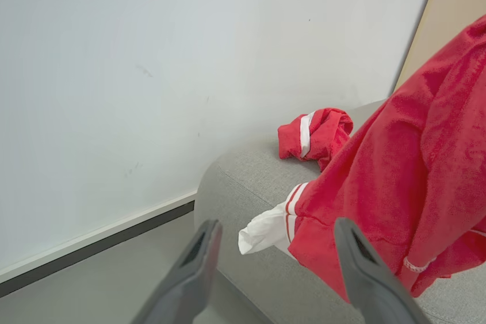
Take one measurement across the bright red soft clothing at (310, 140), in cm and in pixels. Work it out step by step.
Actual span: about 9.7 cm
Opposite edges: (305, 160), (320, 109)
Span in pixels = sqrt((320 - 305)^2 + (160 - 109)^2) = 53 px
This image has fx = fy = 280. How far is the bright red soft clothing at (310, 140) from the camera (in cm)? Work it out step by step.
Distance = focal length * actual span / span in pixels = 280 * 9.7 / 53 = 51.2 cm
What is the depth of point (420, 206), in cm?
18.6
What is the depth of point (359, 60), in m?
1.200
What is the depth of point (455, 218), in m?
0.163
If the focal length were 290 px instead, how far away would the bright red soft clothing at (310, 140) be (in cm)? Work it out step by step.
Distance = focal length * actual span / span in pixels = 290 * 9.7 / 53 = 53.1 cm
